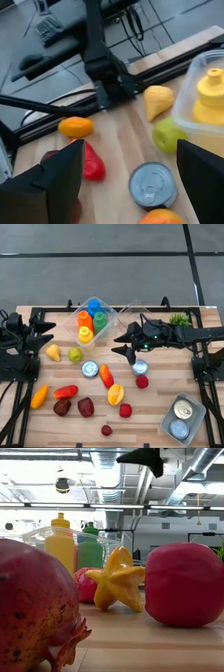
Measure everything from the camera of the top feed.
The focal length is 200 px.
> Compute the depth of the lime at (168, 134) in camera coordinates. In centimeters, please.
approximately 39.4 centimeters
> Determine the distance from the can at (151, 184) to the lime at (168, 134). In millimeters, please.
approximately 99 millimeters
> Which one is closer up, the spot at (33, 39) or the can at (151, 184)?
the can at (151, 184)
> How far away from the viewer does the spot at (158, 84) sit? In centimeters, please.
approximately 59.7 centimeters
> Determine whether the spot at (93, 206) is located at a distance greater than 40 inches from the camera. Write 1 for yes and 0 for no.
0
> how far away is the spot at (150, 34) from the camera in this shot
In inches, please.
approximately 102.6 inches
